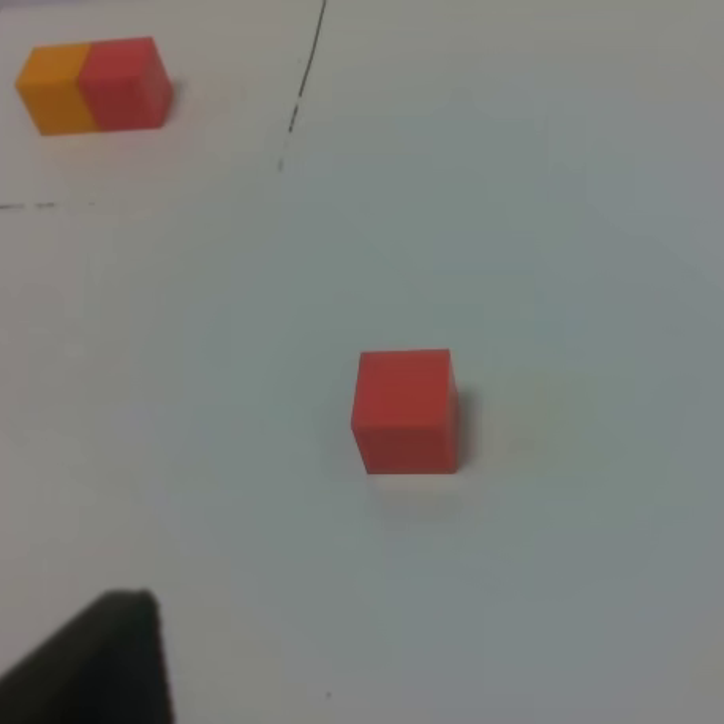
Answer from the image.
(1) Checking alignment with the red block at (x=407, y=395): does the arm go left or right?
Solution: I'd say left.
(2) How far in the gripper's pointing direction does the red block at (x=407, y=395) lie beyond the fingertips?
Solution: 10.6 in from the fingertips.
